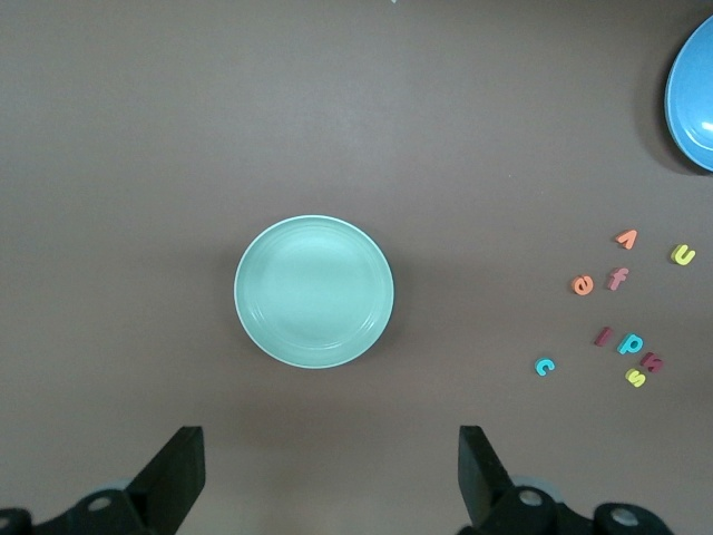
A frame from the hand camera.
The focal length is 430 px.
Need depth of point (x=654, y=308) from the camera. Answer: Somewhere near 589 millimetres.
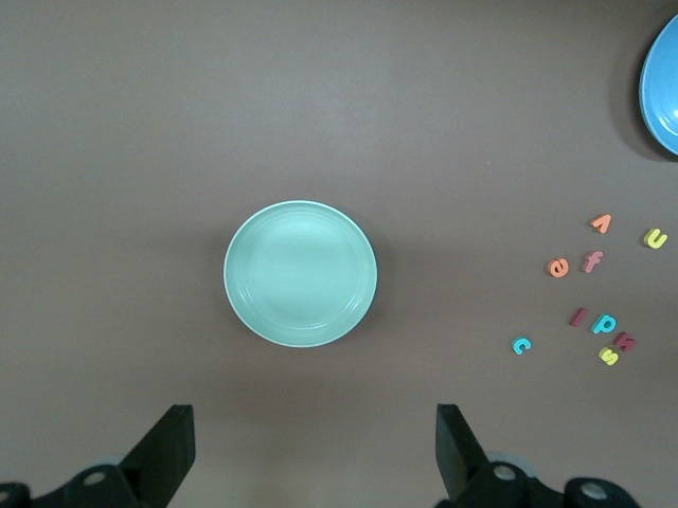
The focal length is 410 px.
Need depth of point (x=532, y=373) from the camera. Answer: Somewhere near 604 millimetres.
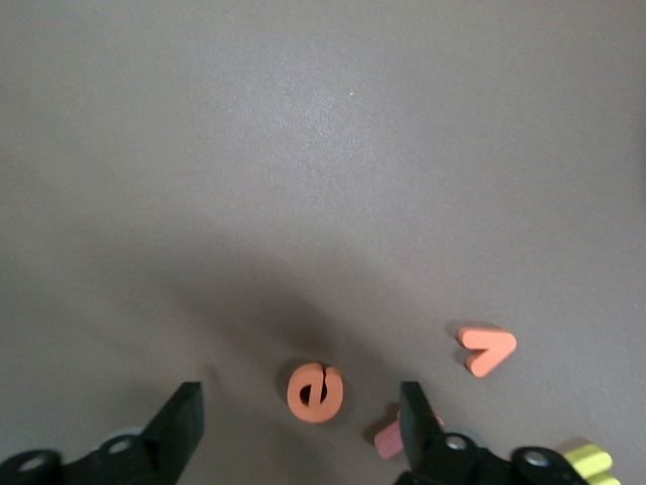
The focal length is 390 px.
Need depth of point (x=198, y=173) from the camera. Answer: Somewhere near 176 millimetres.
